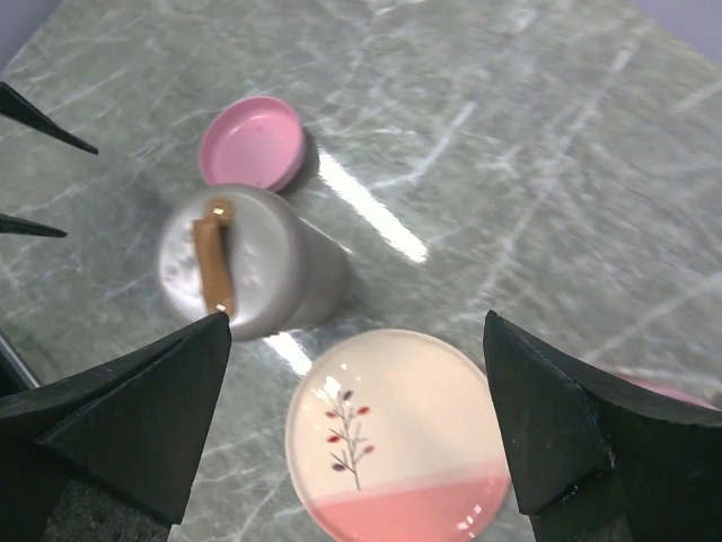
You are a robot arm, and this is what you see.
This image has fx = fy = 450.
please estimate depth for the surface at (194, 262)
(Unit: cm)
About 29 centimeters from the camera.
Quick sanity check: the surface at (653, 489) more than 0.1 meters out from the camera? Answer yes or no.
No.
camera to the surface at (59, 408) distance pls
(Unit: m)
About 0.07 meters.
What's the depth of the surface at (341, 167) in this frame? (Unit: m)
Approximately 0.46 meters.
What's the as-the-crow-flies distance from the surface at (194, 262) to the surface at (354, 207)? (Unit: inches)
Around 8 inches, point to point.
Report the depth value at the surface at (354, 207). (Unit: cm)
It's 45 centimeters away.
